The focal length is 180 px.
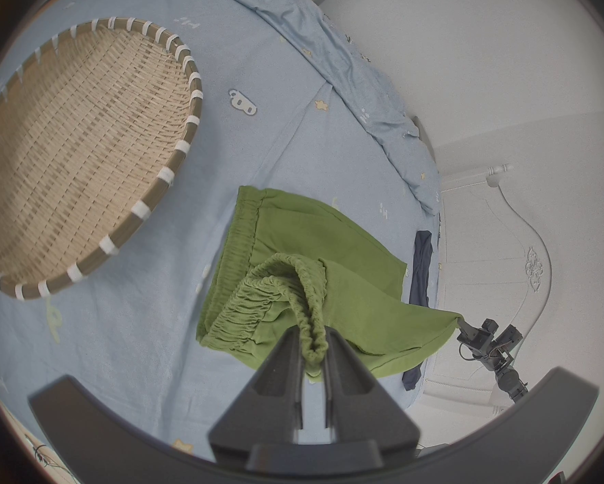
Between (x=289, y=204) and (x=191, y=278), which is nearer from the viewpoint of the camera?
(x=191, y=278)

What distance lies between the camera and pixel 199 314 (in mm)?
166

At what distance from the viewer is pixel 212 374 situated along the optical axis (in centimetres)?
16.5

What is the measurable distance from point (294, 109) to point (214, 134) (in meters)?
0.167

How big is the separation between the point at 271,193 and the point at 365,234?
0.730 ft

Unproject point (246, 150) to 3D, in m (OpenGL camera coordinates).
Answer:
(-0.075, 0.121, -0.215)

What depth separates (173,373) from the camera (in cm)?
13.9

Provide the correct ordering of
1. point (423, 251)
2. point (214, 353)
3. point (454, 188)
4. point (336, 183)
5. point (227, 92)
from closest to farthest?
point (214, 353), point (227, 92), point (336, 183), point (423, 251), point (454, 188)

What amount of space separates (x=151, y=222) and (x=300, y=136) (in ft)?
0.844

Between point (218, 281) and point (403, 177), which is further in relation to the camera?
point (403, 177)

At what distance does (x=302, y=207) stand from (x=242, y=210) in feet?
0.288

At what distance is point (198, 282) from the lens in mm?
169

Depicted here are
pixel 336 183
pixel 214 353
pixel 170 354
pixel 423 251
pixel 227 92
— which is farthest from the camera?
pixel 423 251

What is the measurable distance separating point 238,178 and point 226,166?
0.020m

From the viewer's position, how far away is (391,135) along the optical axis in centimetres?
47.0

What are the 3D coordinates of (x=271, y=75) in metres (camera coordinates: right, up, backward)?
(-0.060, 0.303, -0.246)

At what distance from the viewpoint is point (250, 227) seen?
0.634ft

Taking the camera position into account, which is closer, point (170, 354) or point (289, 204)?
point (170, 354)

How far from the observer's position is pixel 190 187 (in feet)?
0.561

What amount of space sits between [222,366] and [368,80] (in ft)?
2.365

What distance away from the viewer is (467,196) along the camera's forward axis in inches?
33.99

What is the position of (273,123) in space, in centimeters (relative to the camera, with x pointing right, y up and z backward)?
(-4.7, 18.4, -24.4)

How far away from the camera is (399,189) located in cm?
54.3
